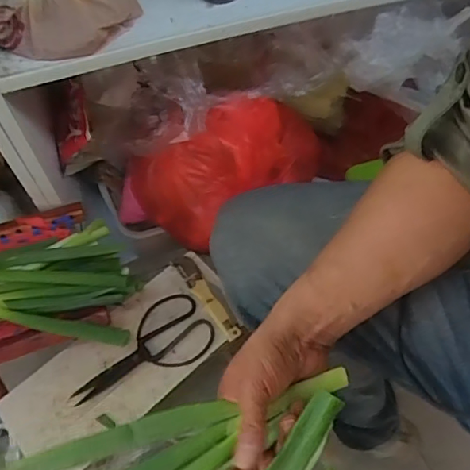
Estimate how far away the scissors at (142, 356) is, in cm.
71.7
